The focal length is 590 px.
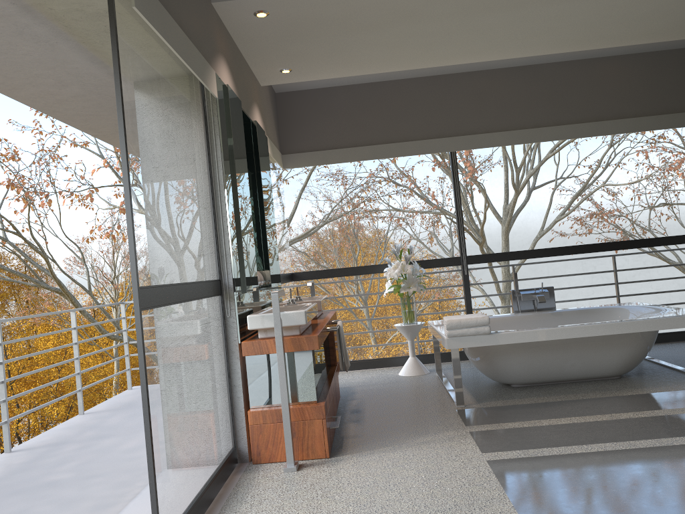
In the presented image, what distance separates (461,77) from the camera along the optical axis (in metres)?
6.22

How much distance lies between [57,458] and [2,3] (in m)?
2.88

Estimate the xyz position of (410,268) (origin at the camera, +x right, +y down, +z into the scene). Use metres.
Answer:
(0.64, 0.17, 5.59)

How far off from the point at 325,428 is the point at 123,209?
854 cm

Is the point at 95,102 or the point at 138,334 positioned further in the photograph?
the point at 95,102

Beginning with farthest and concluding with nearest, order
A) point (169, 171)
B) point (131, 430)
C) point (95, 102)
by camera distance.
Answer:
point (169, 171), point (131, 430), point (95, 102)

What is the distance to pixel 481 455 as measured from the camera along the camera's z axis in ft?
10.5

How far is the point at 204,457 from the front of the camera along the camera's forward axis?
430 centimetres

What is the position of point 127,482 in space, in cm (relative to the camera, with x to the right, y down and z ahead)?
(-121, 130, 333)

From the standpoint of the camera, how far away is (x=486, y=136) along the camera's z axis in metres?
6.18

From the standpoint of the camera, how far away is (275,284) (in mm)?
4856

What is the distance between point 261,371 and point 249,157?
1.91 metres

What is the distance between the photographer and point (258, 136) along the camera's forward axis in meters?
4.74

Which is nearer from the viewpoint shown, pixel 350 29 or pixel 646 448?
pixel 646 448

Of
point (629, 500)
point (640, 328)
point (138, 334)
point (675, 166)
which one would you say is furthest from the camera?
point (675, 166)

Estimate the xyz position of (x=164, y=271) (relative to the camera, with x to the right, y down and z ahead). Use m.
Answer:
(-1.44, 0.16, 4.79)

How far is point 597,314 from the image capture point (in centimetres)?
533

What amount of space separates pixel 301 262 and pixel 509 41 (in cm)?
3168

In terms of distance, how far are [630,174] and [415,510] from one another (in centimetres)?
674

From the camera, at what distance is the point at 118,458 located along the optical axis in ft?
12.6

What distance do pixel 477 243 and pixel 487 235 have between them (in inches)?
414

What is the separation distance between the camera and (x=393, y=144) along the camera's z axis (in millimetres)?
6219
